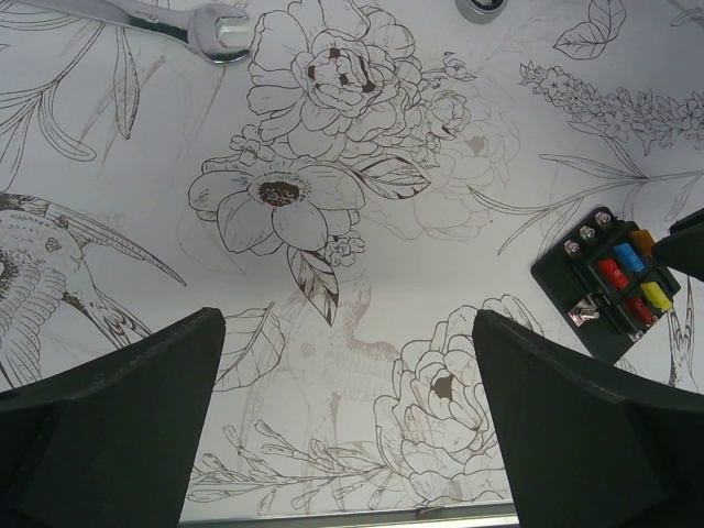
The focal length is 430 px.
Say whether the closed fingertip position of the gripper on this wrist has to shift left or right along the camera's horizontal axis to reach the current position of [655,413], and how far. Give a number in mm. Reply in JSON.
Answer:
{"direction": "right", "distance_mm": 49}

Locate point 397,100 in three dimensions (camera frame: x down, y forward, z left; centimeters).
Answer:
(-10.3, 26.7, -2.8)

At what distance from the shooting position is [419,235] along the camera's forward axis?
0.266 meters

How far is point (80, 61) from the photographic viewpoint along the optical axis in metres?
0.235

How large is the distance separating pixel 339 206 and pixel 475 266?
9.4 centimetres

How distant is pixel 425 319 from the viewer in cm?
26.5

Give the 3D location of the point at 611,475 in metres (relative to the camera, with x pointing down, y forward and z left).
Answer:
(0.035, 0.070, -0.043)

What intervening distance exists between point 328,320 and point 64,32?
0.216m

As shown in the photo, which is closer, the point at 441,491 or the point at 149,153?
the point at 149,153

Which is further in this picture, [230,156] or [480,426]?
[480,426]

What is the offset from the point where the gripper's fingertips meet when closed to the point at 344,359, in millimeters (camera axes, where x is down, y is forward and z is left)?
(38, 106, -2)

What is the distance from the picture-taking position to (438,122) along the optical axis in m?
0.271

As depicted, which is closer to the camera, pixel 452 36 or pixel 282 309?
pixel 282 309

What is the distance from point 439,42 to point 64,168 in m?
0.234

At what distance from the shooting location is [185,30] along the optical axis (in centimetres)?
24.2

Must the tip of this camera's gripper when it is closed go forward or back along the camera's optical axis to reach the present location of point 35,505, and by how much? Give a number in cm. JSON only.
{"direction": "back", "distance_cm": 8.3}

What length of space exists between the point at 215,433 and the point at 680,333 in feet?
1.033

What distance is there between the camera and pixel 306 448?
250 millimetres

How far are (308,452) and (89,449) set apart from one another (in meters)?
0.192

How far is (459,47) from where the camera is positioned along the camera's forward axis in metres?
0.276

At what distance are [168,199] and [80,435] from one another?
0.622 feet

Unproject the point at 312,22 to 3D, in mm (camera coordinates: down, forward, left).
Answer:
(-147, 259, 24)

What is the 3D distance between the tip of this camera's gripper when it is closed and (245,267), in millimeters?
113

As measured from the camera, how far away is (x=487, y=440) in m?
0.269

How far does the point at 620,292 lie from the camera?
10.65 inches
